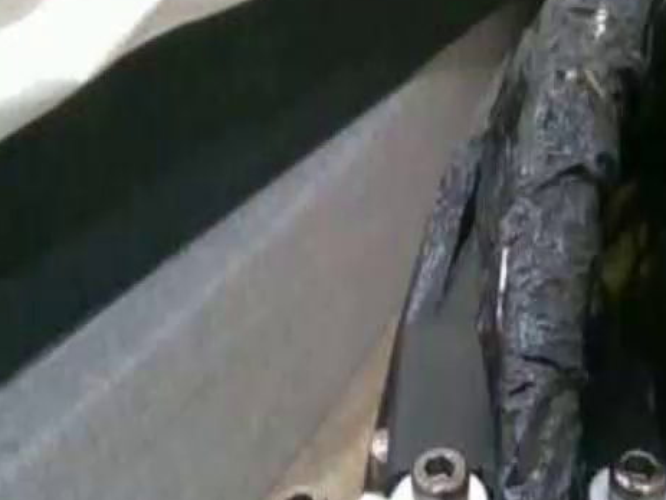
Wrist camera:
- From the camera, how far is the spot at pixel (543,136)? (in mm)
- The spot at pixel (543,136) sits about 102 mm away.
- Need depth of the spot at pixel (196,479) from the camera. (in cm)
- Roughly 48.5 cm from the viewpoint.
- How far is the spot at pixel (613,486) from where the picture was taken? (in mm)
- Depth: 87 mm.
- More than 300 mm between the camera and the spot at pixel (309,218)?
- yes
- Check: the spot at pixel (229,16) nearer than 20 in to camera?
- yes
